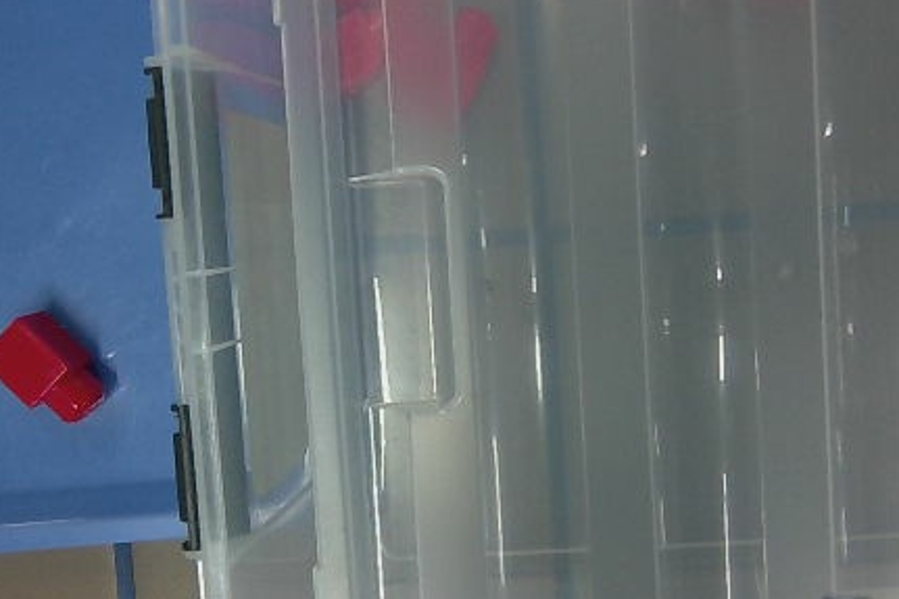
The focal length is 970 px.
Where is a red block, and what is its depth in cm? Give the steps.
Pixel: (44, 366)
Opposite edges: (8, 325), (92, 409)
Apparent span = √((92 − 8)² + (409 − 325)²) = 119 px
True span ≈ 5.9 cm
Distance from the camera = focal length × true span / apparent span = 970 × 5.9 / 119 = 48.1 cm
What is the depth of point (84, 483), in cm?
52.2
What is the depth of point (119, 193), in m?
0.507
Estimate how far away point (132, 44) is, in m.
0.499
